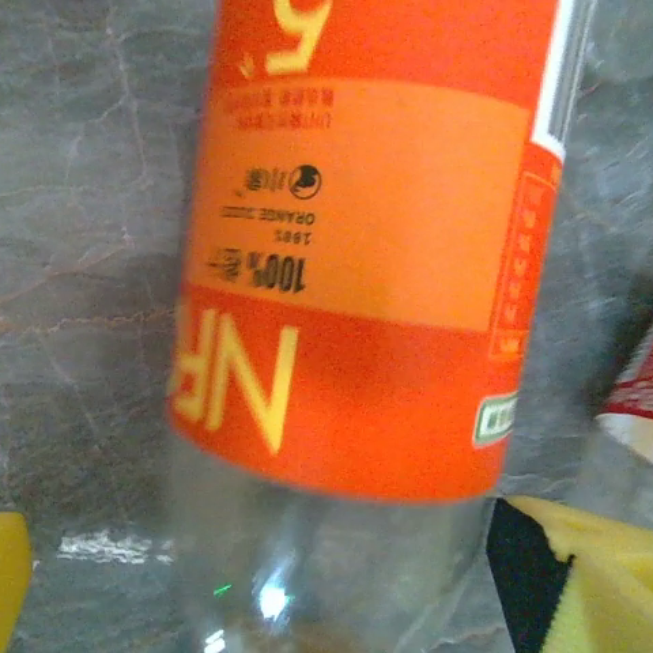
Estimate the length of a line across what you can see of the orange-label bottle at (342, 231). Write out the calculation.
Real size ≈ 5.2 cm
Edges: (194, 210), (540, 259)
Size in the image = √((540 − 194)² + (259 − 210)²) = 349 px
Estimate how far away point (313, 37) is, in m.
0.070
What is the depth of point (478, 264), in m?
0.067
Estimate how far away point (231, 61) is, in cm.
7.9
